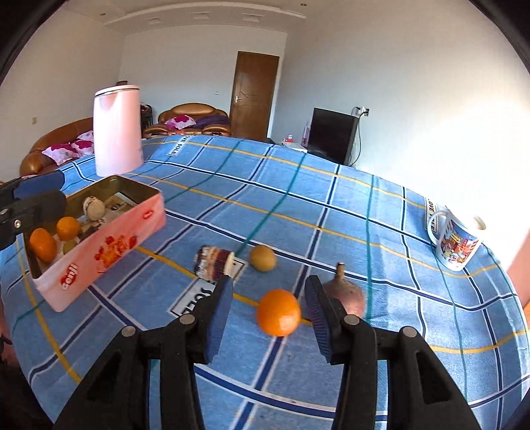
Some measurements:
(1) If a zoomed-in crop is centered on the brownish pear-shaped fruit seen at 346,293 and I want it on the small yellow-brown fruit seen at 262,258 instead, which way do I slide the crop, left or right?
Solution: left
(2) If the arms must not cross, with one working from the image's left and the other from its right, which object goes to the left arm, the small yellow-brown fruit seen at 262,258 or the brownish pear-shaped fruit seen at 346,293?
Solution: the small yellow-brown fruit
